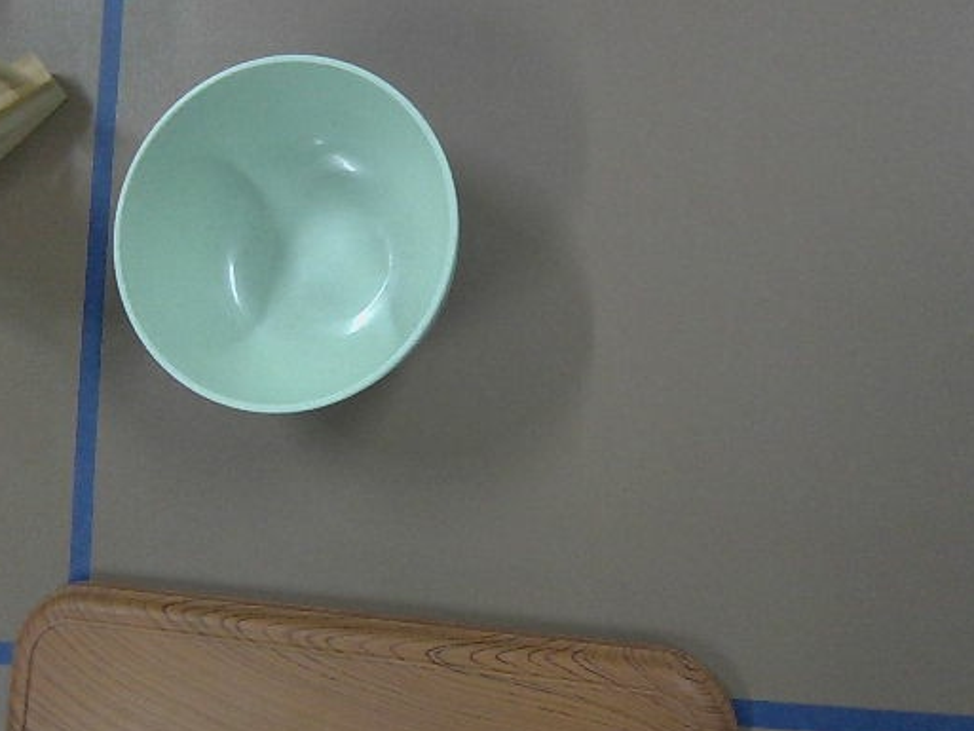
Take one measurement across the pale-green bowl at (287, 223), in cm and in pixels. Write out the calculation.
Real span: about 13.4 cm
Opposite edges: (285, 56), (285, 411)
Span in the image = 411 - 56 = 355 px
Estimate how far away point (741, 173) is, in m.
0.352
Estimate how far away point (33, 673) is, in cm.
37.5
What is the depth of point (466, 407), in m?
0.364
